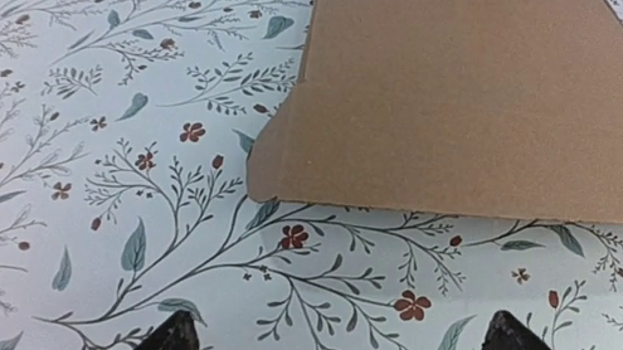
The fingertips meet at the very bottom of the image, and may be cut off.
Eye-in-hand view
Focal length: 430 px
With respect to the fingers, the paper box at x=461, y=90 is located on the right.
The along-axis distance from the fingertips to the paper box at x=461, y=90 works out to 14.0 cm.
